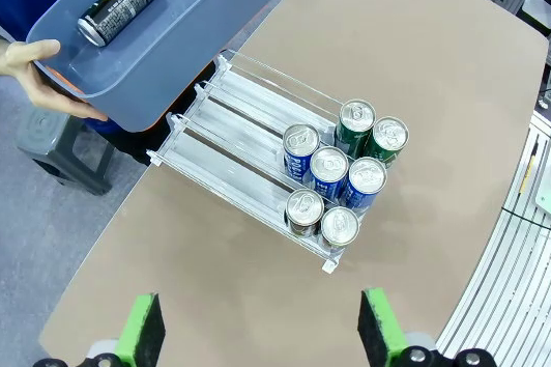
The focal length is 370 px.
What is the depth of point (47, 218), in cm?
161.8
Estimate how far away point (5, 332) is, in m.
1.451
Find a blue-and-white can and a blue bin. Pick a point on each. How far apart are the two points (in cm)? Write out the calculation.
Blue-and-white can: pixel (367, 176), depth ~ 48.3 cm
Blue bin: pixel (203, 12), depth ~ 37.0 cm
Gap in the image plane ~ 26.8 cm
Depth gap = 48.3 - 37.0 = 11.3 cm
Distance = sqrt(gap in the image plane**2 + depth gap**2) = sqrt(26.8**2 + 11.3**2) = 29.1 cm
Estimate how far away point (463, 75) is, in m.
0.666
